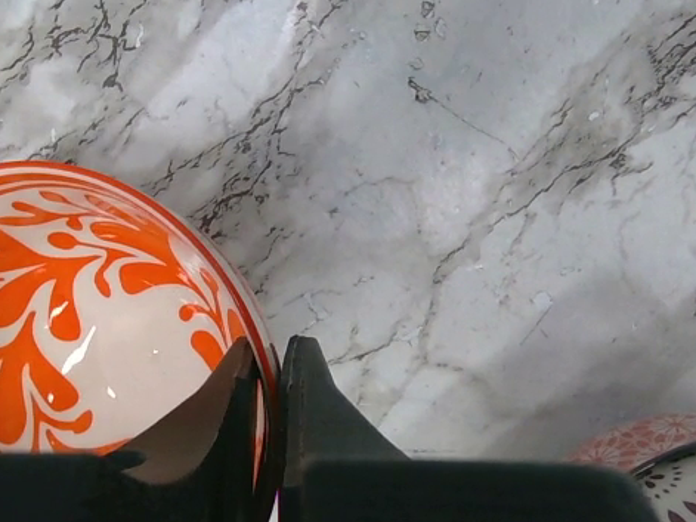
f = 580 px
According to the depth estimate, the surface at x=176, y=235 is 13.1 centimeters from the camera.
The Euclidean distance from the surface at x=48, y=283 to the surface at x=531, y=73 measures 16.2 centimeters.
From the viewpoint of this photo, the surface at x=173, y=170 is 17.9 centimeters away.
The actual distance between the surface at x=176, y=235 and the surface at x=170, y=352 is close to 5.6 centimeters.
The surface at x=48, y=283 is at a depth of 16.5 centimeters.
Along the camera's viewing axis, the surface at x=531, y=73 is 18.8 centimeters out.
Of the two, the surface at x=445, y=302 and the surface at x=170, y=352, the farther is the surface at x=445, y=302.
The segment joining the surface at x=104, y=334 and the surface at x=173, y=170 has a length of 5.5 centimeters.
